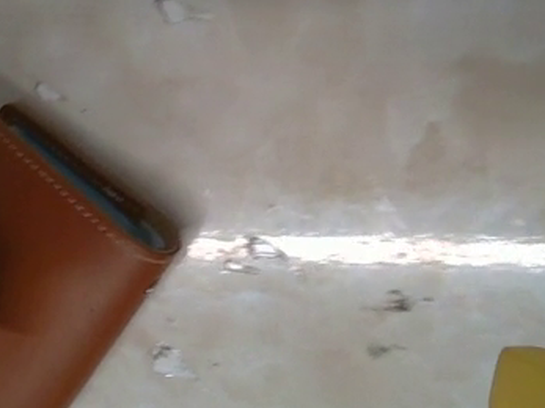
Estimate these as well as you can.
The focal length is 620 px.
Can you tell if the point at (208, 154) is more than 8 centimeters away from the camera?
Yes.
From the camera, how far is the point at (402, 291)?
Around 17.5 centimeters.
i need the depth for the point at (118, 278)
Around 17.7 centimeters.
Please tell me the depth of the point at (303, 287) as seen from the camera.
Around 18.4 centimeters.
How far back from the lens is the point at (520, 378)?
Around 9.1 centimeters.
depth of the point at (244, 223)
Around 18.2 centimeters.
